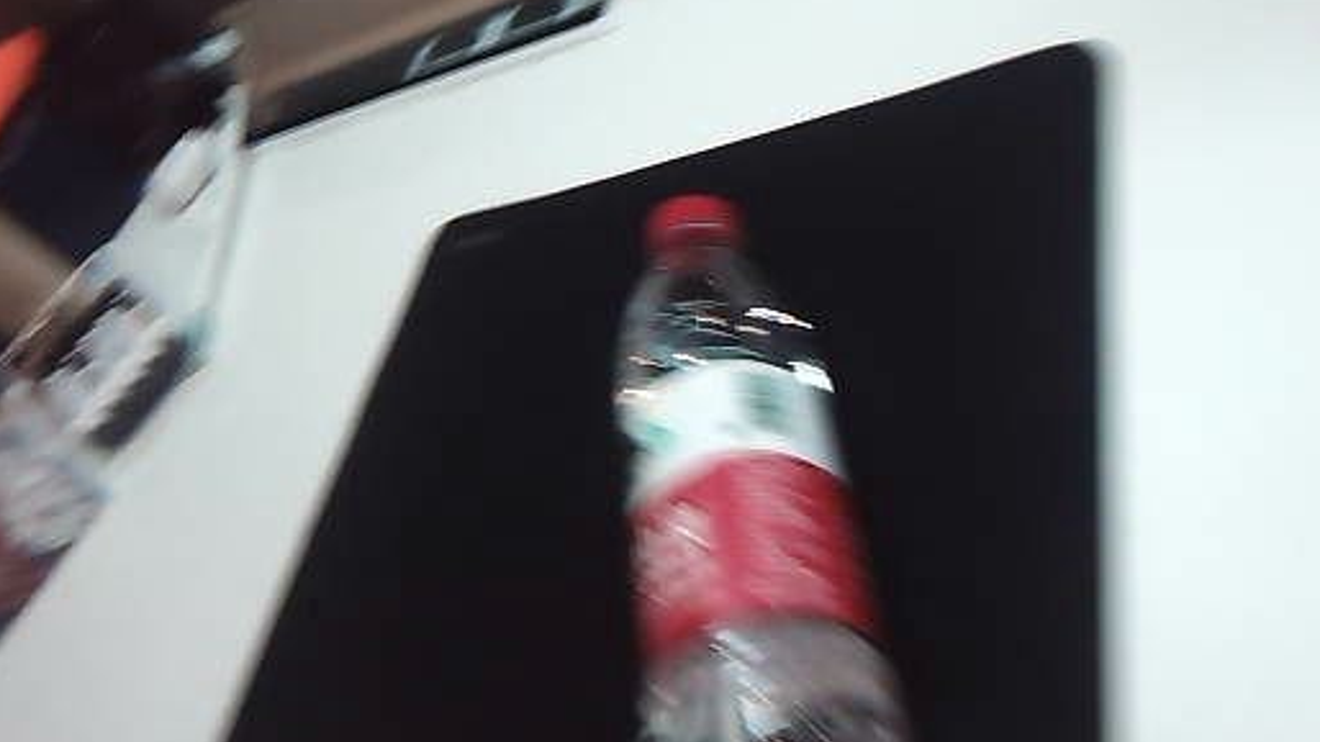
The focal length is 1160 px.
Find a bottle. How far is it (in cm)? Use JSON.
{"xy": [766, 671], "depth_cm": 29.0}
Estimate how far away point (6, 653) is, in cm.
60.1
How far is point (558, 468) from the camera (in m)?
0.458
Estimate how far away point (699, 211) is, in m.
0.440
